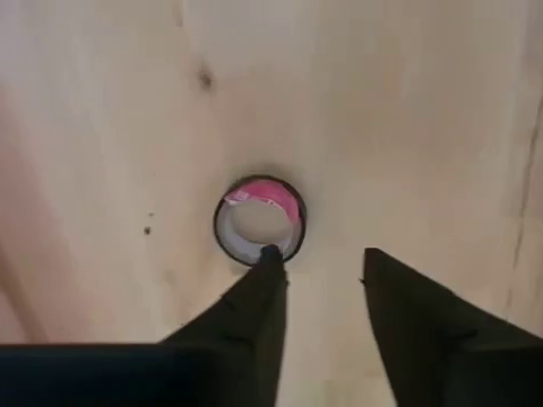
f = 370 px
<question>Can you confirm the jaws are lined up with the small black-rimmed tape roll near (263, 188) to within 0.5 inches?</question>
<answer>nope</answer>
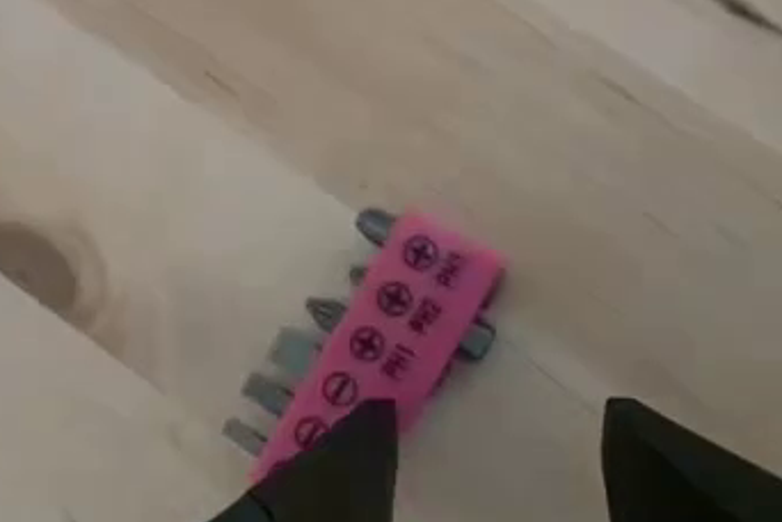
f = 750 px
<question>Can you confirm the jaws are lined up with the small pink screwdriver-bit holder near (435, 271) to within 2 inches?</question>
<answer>yep</answer>
